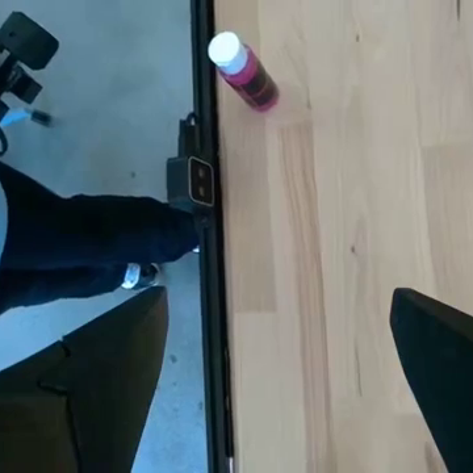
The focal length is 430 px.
Input: Is the closest approach of the TCP's axis to the pink paint pot at <243, 70> within 2.7 centimetres? Write 1 for yes and 0 for no.
Output: 0
Input: If the gripper moves 18 centimetres in the direction it points, is it still short of the pink paint pot at <243, 70>, or not? Write 1 for yes and 0 for no.
Output: 1
